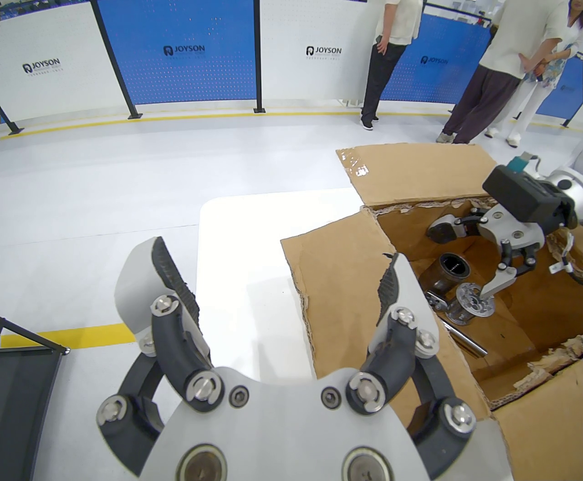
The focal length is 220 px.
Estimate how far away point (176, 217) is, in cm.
145.3
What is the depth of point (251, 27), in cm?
211.7
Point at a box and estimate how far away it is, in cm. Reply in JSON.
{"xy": [334, 276], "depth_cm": 24.0}
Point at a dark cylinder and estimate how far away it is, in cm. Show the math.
Pixel: (450, 269)
Edge pixels: (432, 263), (454, 286)
Span in the image = √((454 - 432)² + (286 - 263)²) = 32 px
Real span ≈ 4.8 cm
Depth = focal length · real span / span in the image = 220 · 4.8 / 32 = 33.0 cm
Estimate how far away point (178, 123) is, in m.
2.373
